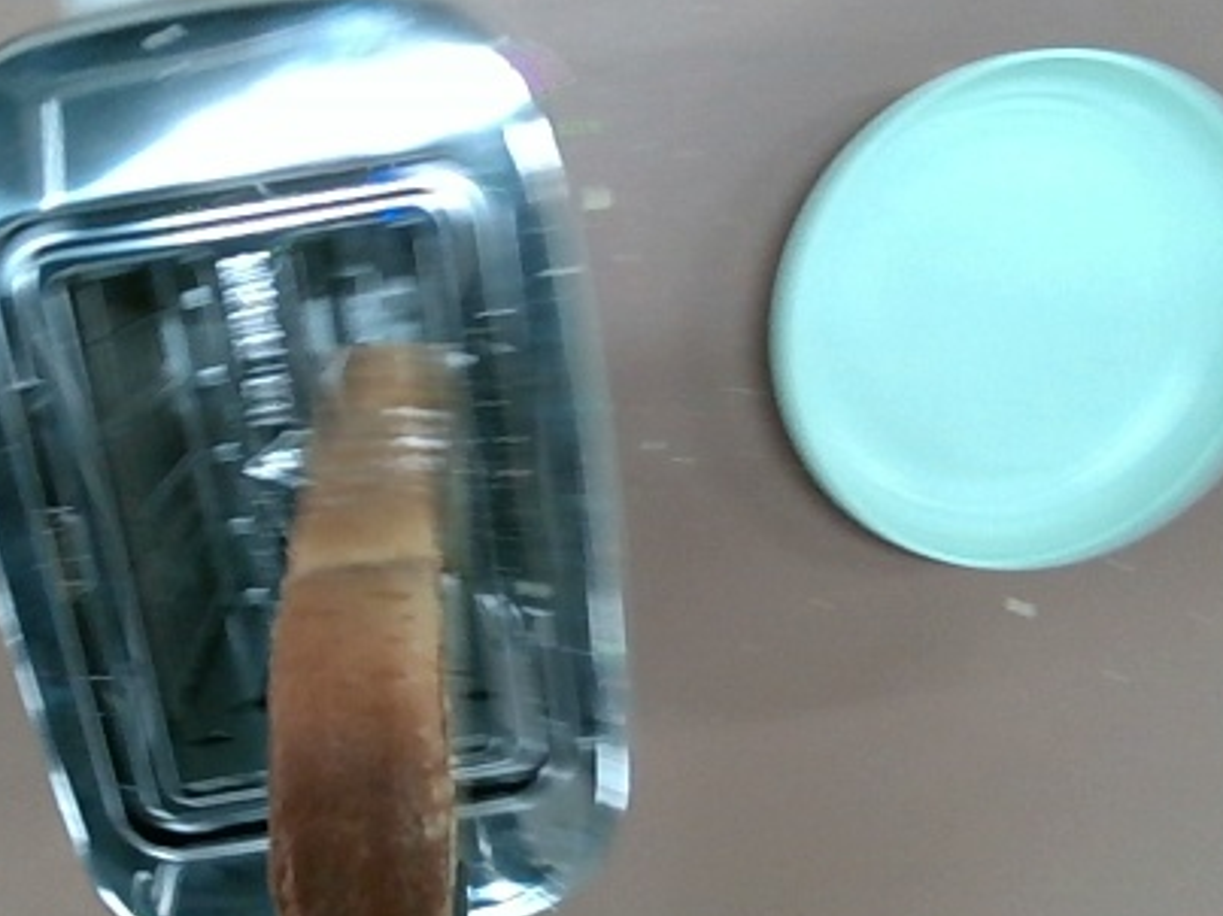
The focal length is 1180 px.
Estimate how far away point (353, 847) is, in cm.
12.0
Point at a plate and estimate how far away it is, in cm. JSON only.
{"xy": [1033, 335], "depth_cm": 46.3}
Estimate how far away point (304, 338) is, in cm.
27.5
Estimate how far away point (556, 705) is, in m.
0.30
